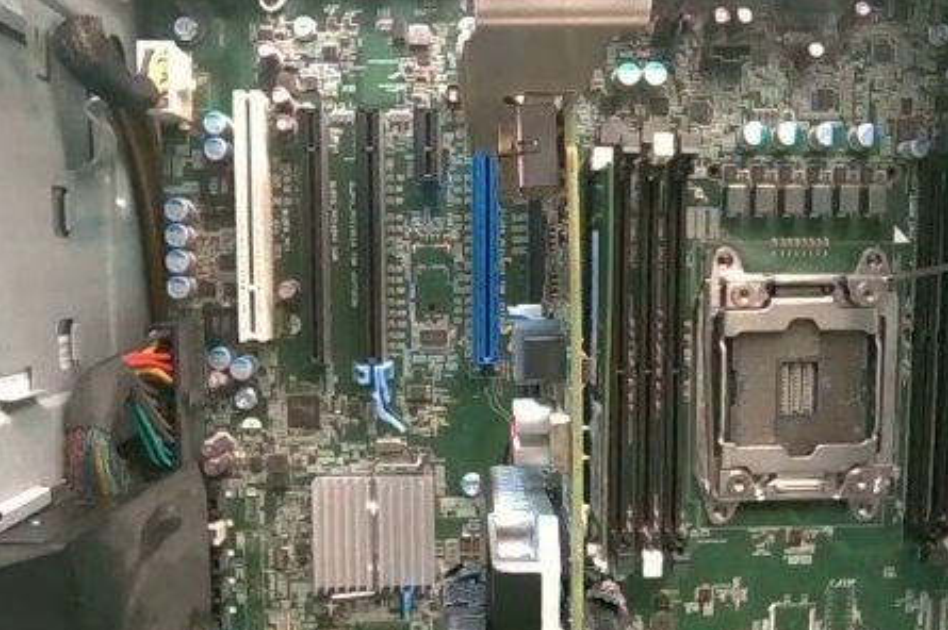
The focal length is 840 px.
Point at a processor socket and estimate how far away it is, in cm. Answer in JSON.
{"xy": [795, 365], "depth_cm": 31.0}
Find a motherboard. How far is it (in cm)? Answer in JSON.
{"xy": [799, 145], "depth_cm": 30.4}
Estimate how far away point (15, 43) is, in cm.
21.7
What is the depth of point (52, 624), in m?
0.19
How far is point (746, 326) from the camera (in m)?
0.30
